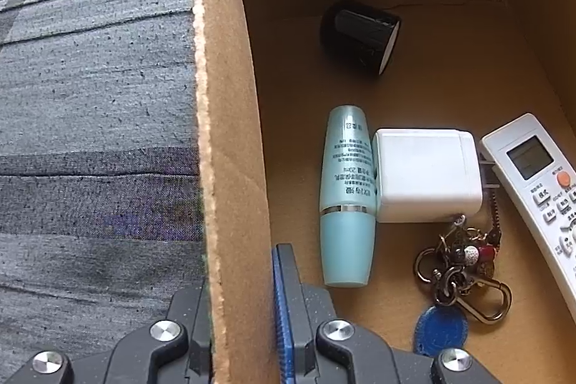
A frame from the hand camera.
Operator: In standard pixel coordinates, does the pale teal bottle at (348, 172) have a larger x-coordinate than the white remote control at (571, 228)?
1: no
2: yes
Robot: 1
Operator: Numbering the items starting from the image's left edge, which gets number 1, the pale teal bottle at (348, 172) or the white remote control at (571, 228)?
1: the pale teal bottle
2: the white remote control
Robot: 1
Operator: When the box at (522, 5) is dragged toward the photo's centre, which side of it trails, right or left?
1: left
2: right
Robot: 2
